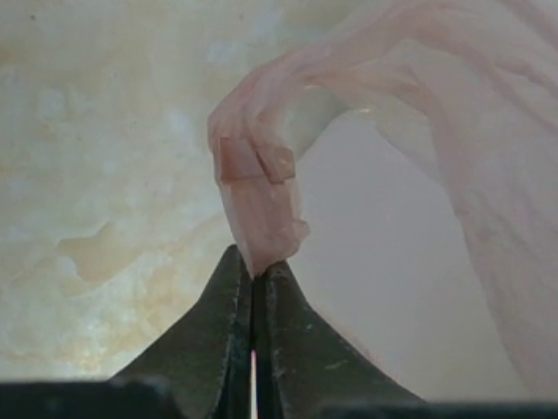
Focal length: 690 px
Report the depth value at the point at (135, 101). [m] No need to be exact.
0.35 m
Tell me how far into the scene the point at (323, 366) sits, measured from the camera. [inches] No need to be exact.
4 in
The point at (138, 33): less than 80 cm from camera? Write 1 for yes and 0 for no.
1
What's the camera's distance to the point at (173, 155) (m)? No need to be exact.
0.36 m
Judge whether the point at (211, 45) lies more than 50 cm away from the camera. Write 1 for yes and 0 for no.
0
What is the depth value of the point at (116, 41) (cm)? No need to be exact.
34 cm
